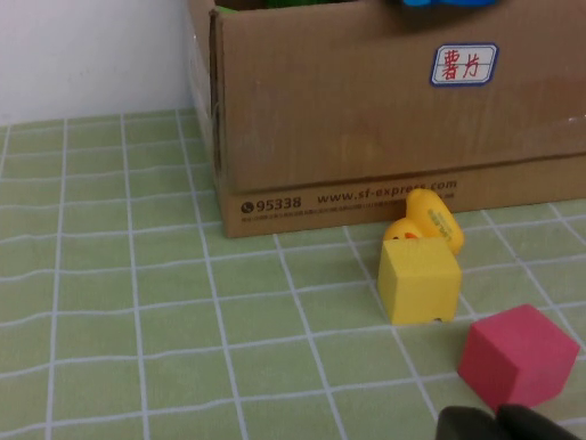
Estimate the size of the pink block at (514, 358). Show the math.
True span ~ 5.6 cm
Endpoints: (475, 324), (556, 395)
Span in the image = sqrt((556 - 475)**2 + (395 - 324)**2) = 108 px
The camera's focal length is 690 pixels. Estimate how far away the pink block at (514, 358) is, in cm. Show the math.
Depth = focal length * true span / span in the image = 690 * 5.6 / 108 = 35.8 cm
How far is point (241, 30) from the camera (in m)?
0.388
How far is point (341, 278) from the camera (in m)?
0.457
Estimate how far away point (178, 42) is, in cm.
64.0
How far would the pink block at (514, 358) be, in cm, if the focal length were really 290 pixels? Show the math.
Depth = focal length * true span / span in the image = 290 * 5.6 / 108 = 15.0 cm
